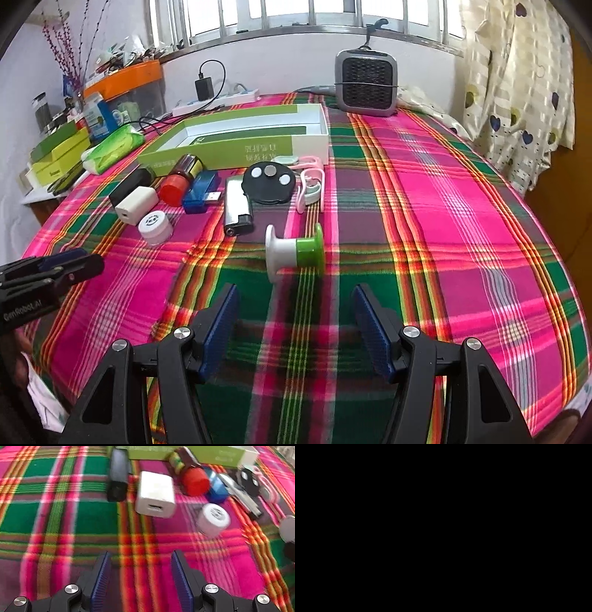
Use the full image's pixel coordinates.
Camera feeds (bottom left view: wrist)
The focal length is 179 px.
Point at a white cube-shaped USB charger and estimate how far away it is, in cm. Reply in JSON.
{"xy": [155, 494], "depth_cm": 15.0}
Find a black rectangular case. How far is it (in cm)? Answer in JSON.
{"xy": [117, 474], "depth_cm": 15.4}
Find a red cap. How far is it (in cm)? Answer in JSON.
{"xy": [188, 473], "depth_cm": 17.4}
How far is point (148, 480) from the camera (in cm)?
16.2
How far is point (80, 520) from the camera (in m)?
0.146
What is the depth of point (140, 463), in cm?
21.3
